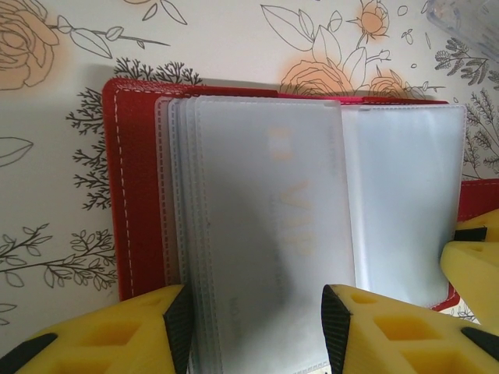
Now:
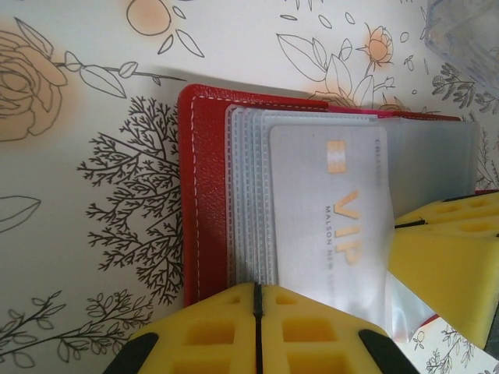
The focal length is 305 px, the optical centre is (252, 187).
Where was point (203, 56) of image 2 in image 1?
[186, 23]
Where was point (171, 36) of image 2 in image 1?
[155, 4]
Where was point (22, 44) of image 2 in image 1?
[20, 8]
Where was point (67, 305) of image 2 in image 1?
[53, 236]
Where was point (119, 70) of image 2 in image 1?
[106, 33]
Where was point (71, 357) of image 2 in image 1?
[55, 283]
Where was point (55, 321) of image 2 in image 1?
[42, 249]
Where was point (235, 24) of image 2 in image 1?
out of view
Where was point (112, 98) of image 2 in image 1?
[99, 58]
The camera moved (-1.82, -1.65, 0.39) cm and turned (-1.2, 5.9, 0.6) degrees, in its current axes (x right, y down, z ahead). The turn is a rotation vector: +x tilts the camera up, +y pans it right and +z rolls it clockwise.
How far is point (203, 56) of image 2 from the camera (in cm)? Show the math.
In image 1: (186, 23)
Lens distortion: small
With the camera's turn undone = (186, 23) rotated by (1.2, -5.9, -0.6) degrees = (149, 11)
Parallax in x = 149 - 203 = -54 px
Pixels from centre = 149 - 252 = -103 px
Depth = (focal length × move right - pixels from centre × move ahead) / parallax = (305 × (-1.82) - (-103) × 0.39) / (-54) = (-555.1 - (-40.17)) / (-54) = -514.93 / (-54) = 9.5 cm
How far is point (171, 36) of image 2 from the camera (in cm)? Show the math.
In image 1: (155, 4)
Lens distortion: small
With the camera's turn undone = (155, 4) rotated by (1.2, -5.9, -0.6) degrees = (115, -11)
Parallax in x = 115 - 171 = -56 px
Pixels from centre = 115 - 252 = -137 px
Depth = (focal length × move right - pixels from centre × move ahead) / parallax = (305 × (-1.82) - (-137) × 0.39) / (-56) = (-555.1 - (-53.43)) / (-56) = -501.67 / (-56) = 9.0 cm
